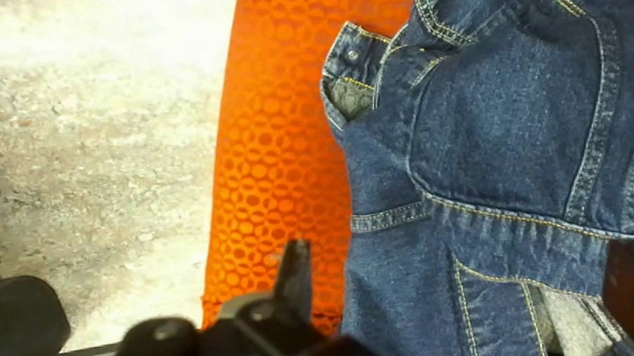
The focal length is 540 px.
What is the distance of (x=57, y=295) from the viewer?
1.327 metres

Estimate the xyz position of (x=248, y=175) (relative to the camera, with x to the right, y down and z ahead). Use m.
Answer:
(-0.061, -0.002, 0.491)

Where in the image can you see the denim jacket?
(512, 135)

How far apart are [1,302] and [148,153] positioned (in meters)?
0.464

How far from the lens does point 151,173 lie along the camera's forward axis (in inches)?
46.38

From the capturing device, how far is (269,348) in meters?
0.104

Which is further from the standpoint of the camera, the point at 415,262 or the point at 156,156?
the point at 156,156

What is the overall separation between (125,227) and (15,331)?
0.306m

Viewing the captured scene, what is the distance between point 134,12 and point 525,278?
37.62 inches

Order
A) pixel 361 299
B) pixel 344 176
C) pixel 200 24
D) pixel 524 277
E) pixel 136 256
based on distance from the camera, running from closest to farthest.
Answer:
pixel 524 277, pixel 361 299, pixel 344 176, pixel 200 24, pixel 136 256

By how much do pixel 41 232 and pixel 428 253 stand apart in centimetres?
114.0

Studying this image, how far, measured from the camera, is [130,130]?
3.773 ft

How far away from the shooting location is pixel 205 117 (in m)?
1.113

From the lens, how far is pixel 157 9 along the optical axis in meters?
1.055

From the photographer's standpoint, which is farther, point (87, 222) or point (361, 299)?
point (87, 222)

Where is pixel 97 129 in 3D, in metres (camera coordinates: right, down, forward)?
(-0.453, -0.101, 1.162)

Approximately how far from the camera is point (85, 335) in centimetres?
135.6

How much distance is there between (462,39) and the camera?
16.20 inches
